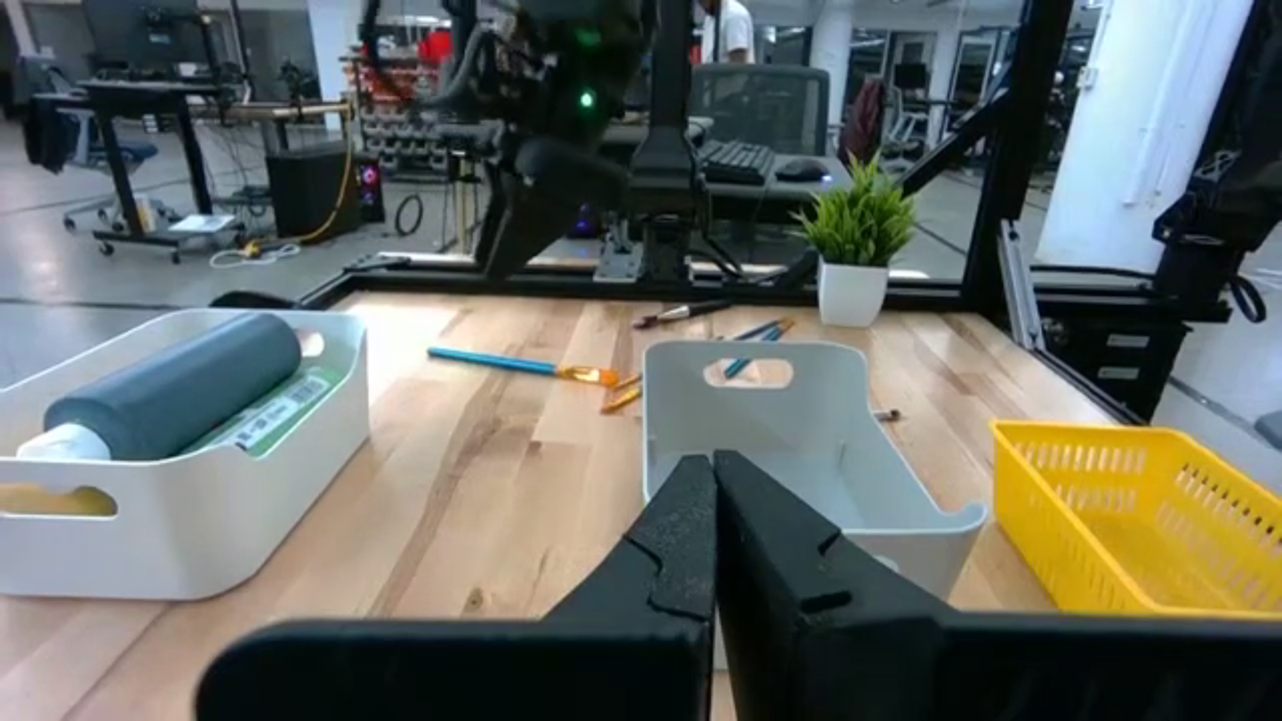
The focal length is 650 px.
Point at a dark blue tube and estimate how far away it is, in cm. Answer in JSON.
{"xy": [181, 385], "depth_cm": 34.4}
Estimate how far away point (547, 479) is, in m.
0.41
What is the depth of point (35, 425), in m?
0.36
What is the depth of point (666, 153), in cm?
67.6
